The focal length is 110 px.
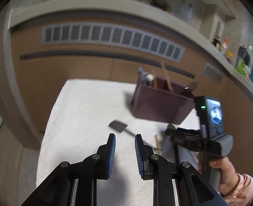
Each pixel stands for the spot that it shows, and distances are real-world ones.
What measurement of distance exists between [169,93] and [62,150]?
0.266 m

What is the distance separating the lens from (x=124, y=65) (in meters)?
0.394

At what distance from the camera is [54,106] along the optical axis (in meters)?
0.237

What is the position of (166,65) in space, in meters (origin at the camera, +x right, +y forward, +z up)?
(0.177, 0.424, 0.168)

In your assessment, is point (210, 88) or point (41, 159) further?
point (210, 88)

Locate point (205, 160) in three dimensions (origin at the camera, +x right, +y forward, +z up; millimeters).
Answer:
(136, 120, -95)

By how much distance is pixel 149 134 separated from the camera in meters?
0.254

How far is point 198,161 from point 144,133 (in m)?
0.185

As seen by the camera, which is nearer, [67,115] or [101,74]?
[67,115]

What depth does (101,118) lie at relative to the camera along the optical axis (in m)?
0.258

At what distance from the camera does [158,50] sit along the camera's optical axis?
0.370 metres

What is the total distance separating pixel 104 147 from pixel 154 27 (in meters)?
0.410

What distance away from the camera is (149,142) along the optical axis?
235 mm

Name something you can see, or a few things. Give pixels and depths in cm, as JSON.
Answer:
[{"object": "white cloth", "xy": [83, 116], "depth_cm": 24.5}, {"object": "small metal spatula", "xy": [118, 126], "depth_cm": 25.2}, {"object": "maroon utensil caddy", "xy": [160, 104], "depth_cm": 25.6}]

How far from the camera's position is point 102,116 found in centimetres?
26.4

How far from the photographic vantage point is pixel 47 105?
1.408ft

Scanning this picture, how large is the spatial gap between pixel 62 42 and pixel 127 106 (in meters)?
0.331

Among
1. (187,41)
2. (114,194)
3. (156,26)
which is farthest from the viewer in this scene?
(187,41)
